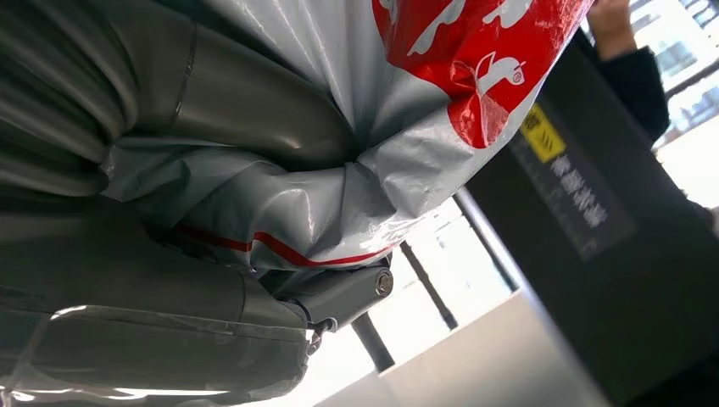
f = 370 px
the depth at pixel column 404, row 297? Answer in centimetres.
216.5 centimeters.

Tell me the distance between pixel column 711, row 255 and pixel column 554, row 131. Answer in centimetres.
13.8 centimeters

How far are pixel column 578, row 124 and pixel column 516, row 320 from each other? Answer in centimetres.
Close to 196.7 centimeters.

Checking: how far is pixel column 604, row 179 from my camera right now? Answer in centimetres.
Its depth is about 27.2 centimeters.

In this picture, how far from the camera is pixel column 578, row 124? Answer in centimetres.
Somewhere near 27.7 centimeters.

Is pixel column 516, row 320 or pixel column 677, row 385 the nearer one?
Pixel column 677, row 385 is closest.

